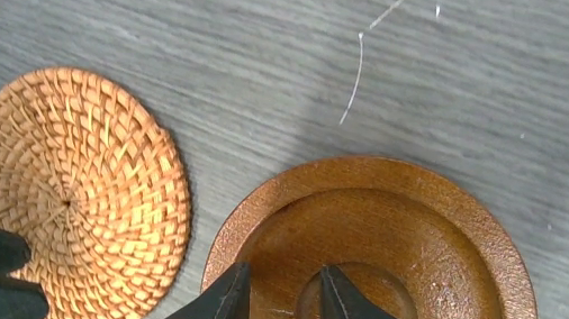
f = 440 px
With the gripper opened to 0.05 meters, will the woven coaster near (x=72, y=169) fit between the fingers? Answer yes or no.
No.
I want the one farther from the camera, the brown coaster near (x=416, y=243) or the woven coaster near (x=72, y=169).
woven coaster
